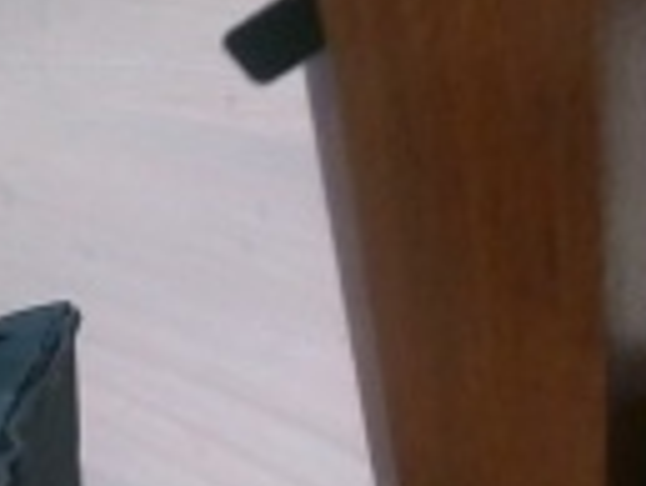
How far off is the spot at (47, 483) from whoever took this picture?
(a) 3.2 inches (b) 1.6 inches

a

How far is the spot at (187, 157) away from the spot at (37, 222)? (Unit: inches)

0.9 inches

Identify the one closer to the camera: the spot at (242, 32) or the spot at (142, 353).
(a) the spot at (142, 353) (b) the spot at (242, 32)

b

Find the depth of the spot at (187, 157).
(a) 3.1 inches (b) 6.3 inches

a

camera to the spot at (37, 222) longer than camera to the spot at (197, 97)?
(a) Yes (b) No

a

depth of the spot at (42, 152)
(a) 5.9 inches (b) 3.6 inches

b

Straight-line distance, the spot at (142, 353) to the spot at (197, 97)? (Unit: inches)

1.1 inches

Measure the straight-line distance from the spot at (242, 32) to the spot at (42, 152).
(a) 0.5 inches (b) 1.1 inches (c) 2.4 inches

b

